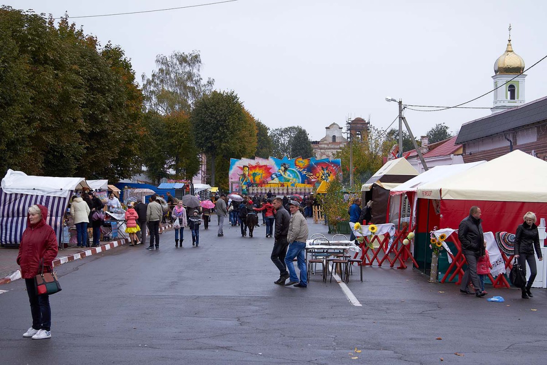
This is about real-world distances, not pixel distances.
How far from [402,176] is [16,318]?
17401 mm

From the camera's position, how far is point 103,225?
2325 cm

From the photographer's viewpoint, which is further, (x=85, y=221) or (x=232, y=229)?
(x=232, y=229)

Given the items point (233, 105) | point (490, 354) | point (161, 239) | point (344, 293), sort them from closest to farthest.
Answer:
point (490, 354) → point (344, 293) → point (161, 239) → point (233, 105)

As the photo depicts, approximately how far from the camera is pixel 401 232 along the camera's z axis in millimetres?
15734

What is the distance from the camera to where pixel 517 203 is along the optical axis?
13250 mm

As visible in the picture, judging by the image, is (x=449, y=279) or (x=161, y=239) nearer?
(x=449, y=279)

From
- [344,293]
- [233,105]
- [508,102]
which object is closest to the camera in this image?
[344,293]

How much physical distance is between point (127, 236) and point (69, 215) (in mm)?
2688

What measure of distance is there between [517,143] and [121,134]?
23.9m

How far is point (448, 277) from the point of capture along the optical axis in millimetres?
13398

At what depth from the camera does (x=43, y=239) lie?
25.3 feet

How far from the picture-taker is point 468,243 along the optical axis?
37.6ft

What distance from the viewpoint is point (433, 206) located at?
1499 centimetres

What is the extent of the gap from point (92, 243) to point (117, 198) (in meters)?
9.50

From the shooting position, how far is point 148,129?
5369 cm

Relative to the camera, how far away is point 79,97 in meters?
32.6

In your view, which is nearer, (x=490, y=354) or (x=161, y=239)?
(x=490, y=354)

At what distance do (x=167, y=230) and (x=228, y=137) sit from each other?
125 feet

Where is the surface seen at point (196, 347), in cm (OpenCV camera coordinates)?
(-89, 191, 705)

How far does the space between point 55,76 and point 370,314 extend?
2572 cm

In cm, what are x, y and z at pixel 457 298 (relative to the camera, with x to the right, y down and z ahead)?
(336, 211, 1112)

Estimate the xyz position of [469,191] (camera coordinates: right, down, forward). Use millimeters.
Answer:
(4255, 193, 13219)
